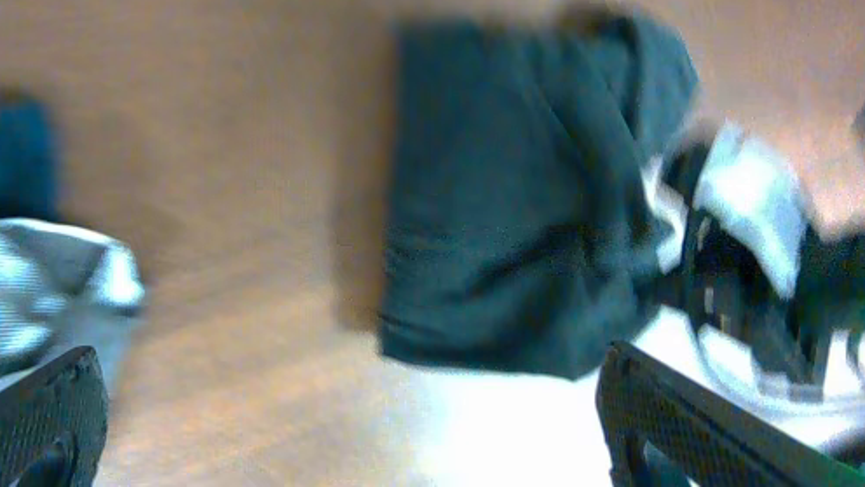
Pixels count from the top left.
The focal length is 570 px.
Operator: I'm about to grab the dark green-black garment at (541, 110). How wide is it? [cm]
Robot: About 18.7 cm
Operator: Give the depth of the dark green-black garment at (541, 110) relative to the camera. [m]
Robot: About 0.414 m
